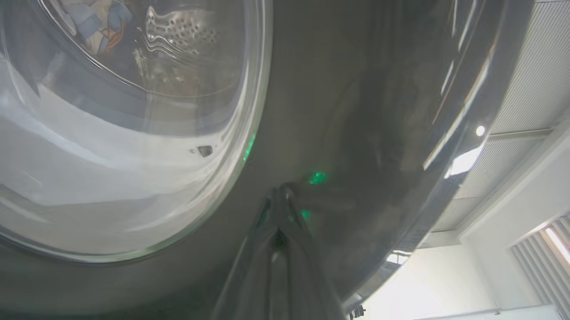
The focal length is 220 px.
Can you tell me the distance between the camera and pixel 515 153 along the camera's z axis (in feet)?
2.76

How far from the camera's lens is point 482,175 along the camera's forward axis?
943mm

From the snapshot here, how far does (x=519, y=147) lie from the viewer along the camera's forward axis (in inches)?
32.36

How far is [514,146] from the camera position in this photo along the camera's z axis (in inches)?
32.22

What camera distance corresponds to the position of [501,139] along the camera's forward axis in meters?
0.81

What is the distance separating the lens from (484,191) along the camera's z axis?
1.01m

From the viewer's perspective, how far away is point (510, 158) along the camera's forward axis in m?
0.86

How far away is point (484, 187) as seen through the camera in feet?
3.26

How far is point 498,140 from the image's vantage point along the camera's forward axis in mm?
809
